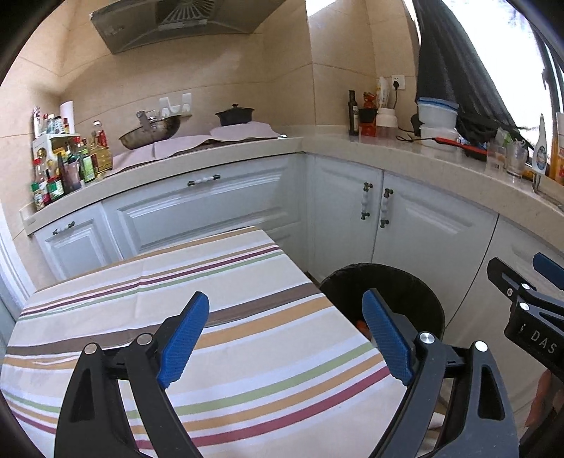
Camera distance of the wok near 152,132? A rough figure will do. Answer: 68 cm
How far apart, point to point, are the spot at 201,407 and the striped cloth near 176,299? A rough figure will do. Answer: 19 cm
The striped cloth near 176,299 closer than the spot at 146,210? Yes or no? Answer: yes
